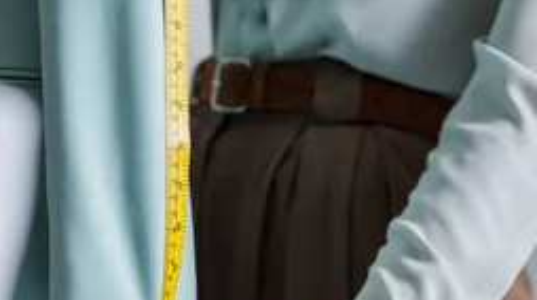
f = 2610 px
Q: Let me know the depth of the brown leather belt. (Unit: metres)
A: The brown leather belt sits 2.21 m from the camera.
